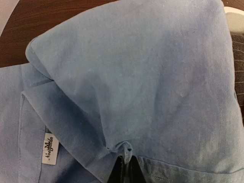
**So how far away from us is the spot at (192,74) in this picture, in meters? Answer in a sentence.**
From the lens, the spot at (192,74) is about 0.117 meters away.

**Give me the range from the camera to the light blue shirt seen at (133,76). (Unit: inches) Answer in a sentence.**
Seen from the camera, the light blue shirt seen at (133,76) lies at a depth of 4.5 inches.

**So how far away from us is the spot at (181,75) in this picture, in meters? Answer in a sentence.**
The range from the camera to the spot at (181,75) is 0.117 meters.

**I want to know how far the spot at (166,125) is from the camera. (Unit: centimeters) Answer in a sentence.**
The spot at (166,125) is at a depth of 11.5 centimeters.

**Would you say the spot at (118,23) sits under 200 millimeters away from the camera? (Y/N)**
Y

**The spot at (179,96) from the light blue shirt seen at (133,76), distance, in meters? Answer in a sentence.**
The real-world distance between the spot at (179,96) and the light blue shirt seen at (133,76) is approximately 0.048 meters.

